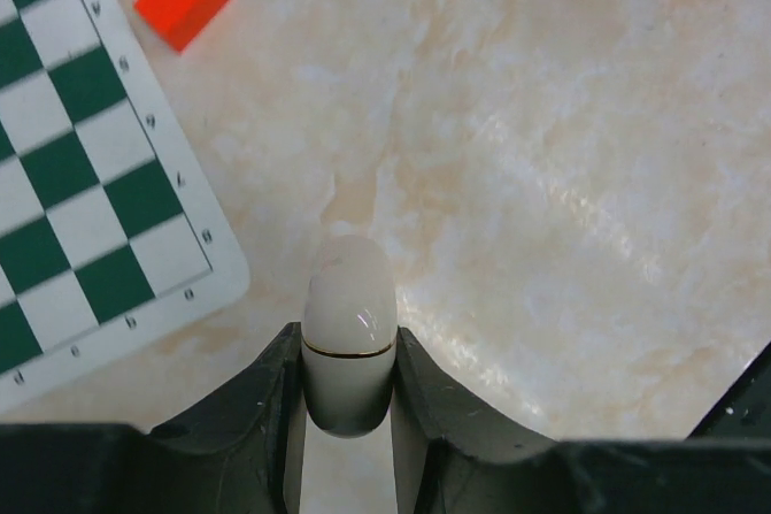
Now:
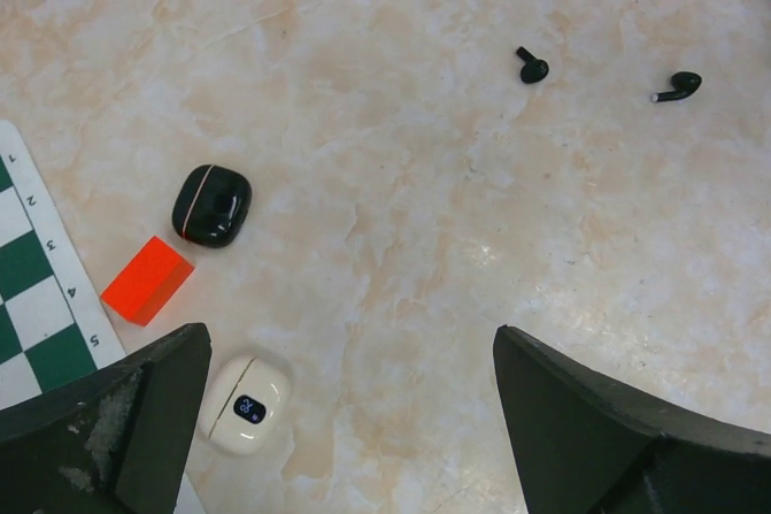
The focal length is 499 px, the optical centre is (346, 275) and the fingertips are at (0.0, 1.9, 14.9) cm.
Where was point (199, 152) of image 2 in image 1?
out of view
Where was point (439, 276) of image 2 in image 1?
[504, 27]
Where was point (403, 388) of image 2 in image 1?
[453, 142]
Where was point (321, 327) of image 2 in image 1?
[371, 71]
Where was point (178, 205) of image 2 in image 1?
out of view
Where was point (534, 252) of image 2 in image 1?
[612, 11]
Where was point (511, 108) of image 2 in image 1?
out of view
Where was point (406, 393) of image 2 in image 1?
[455, 148]
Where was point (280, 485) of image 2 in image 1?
[318, 229]
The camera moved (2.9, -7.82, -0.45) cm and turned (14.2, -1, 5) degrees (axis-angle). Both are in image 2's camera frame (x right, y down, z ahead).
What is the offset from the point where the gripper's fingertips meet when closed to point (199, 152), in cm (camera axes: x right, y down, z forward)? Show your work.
In image 1: out of view, so can't triangulate
Depth by eye ~ 34.6 cm
Right of the camera = (x - centre x) * depth / focal length = (199 - 346) * 34.6 / 499 = -10.2 cm
Down from the camera = (y - centre y) * depth / focal length = (152 - 275) * 34.6 / 499 = -8.5 cm
From the fingertips = (right, down, depth) - fingertips = (-10.2, -8.5, 34.6) - (0.0, 1.9, 14.9) = (-10.2, -10.4, 19.7) cm
If I closed now, would that point be between the fingertips? no
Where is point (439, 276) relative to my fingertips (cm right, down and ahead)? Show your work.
In image 1: (504, 27)
Lens distortion: small
Without the rotation = (504, 27) rotated by (-14.2, 1, -5) degrees = (484, 154)
Disparity in y = 154 - 276 = -122 px
Pixels from centre = 154 - 275 = -121 px
Depth = (focal length * move down - pixels from centre * move ahead) / disparity = (499 * (-7.82) - (-121) * (-0.45)) / (-122) = (-3902.18 - 54.45) / (-122) = -3956.63 / (-122) = 32.4 cm
Right of the camera = (x - centre x) * depth / focal length = (439 - 346) * 32.4 / 499 = 6.0 cm
Down from the camera = (y - centre y) * depth / focal length = (276 - 275) * 32.4 / 499 = 0.1 cm
From the fingertips = (right, down, depth) - fingertips = (6.0, 0.1, 32.4) - (0.0, 1.9, 14.9) = (6.0, -1.8, 17.5) cm
If I closed now, would that point be between the fingertips? no
